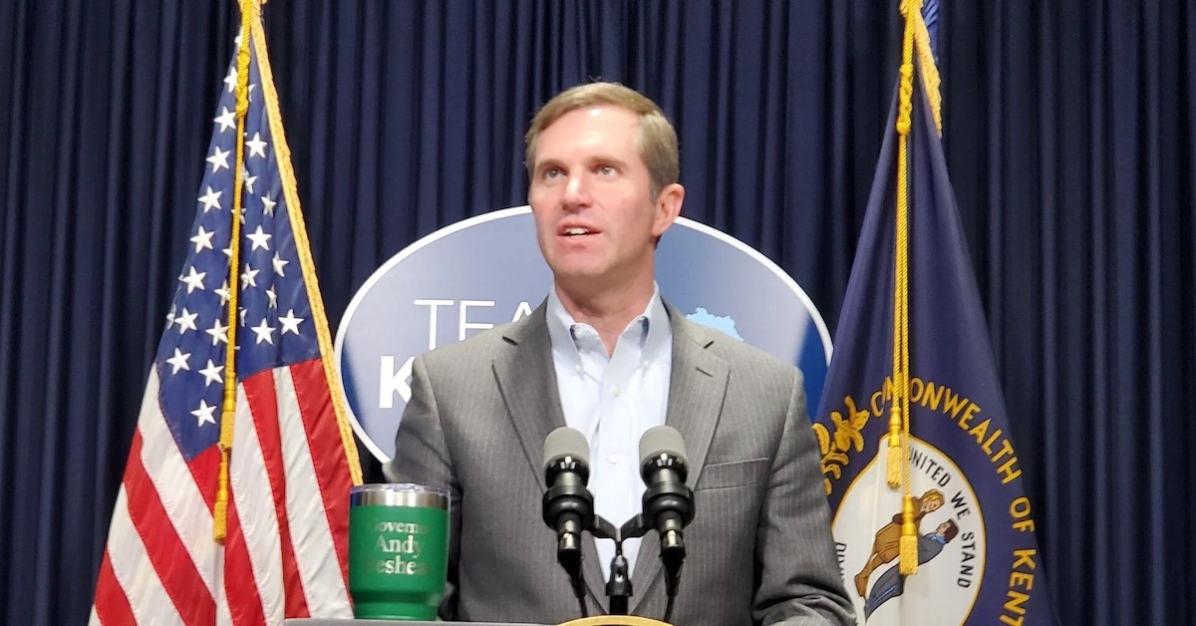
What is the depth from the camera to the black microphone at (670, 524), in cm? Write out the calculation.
Edge pixels: (667, 425), (667, 620)
True size parallel to the image plane ~ 15.8 cm
Apparent size = 620 - 425 = 195 px
Focal length ~ 4100 px
Depth = focal length * true size / apparent size = 4100 * 15.8 / 195 = 332.2 cm
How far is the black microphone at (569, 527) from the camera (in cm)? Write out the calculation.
Edge pixels: (582, 434), (581, 617)
True size parallel to the image plane ~ 14.7 cm
Apparent size = sqrt((582 - 581)**2 + (617 - 434)**2) = 183 px
Depth = focal length * true size / apparent size = 4100 * 14.7 / 183 = 329.3 cm
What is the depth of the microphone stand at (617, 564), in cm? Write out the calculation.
Edge pixels: (603, 518), (624, 615)
True size parallel to the image plane ~ 8.1 cm
Apparent size = sqrt((624 - 603)**2 + (615 - 518)**2) = 99 px
Depth = focal length * true size / apparent size = 4100 * 8.1 / 99 = 335.5 cm
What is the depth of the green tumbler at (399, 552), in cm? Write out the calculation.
Edge pixels: (399, 483), (399, 619)
True size parallel to the image plane ~ 11.0 cm
Apparent size = 619 - 483 = 136 px
Depth = focal length * true size / apparent size = 4100 * 11.0 / 136 = 331.6 cm
